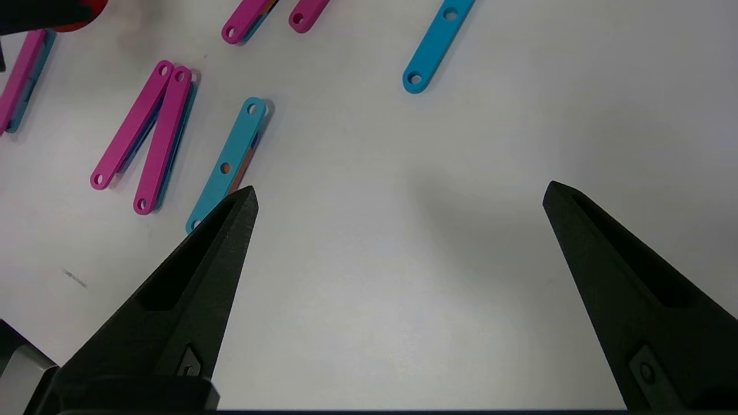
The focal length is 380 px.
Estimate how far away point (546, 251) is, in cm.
22.8
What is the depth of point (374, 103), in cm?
27.3
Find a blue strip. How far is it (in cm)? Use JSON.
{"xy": [447, 23], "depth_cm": 25.7}
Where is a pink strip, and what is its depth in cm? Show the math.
Location: (180, 84)
Edge pixels: (141, 214), (184, 67)
Apparent size = sqrt((184 - 141)^2 + (214 - 67)^2) = 153 px
Real size ≈ 12.9 cm
Depth = focal length * real size / apparent size = 380 * 12.9 / 153 = 32.0 cm
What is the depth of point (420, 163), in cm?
25.8
